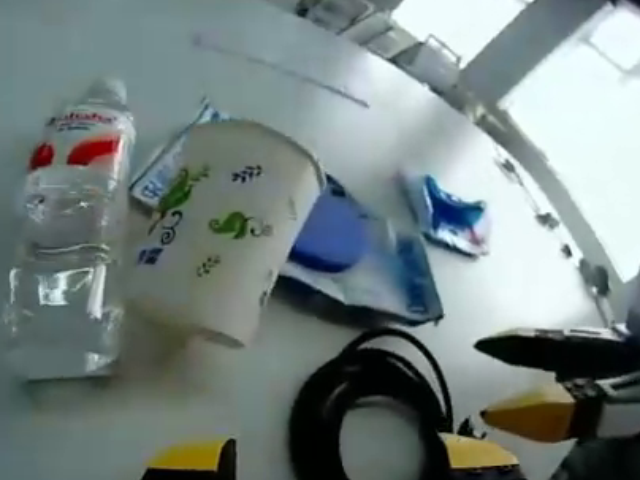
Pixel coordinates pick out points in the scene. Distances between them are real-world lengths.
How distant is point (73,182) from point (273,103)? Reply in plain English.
280 millimeters or so.
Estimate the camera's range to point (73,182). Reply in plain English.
Somewhere near 101 millimeters.
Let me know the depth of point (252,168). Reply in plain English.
The camera is 126 millimeters from point (252,168).
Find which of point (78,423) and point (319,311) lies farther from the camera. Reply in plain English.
Point (319,311), by depth.
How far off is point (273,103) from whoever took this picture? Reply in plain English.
Roughly 347 millimeters.
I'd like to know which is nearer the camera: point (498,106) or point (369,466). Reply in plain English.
Point (369,466) is nearer the lens.
